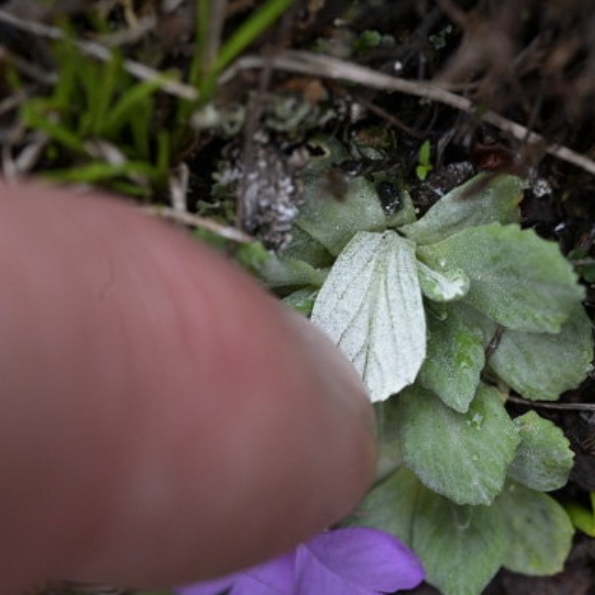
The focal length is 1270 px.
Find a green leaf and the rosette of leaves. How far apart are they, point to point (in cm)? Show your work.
Green leaf: at (375, 311), depth ≈ 6.6 cm
Rosette of leaves: at (448, 365), depth ≈ 6.6 cm
Offset across the image ≈ 0.5 cm
Depth offset = 6.6 - 6.6 = 0.0 cm
Total distance = √(offset across the image² + depth offset²) = √(0.5² + 0.0²) = 0.5 cm
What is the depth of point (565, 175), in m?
0.064
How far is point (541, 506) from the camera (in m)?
0.073
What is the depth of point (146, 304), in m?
0.050
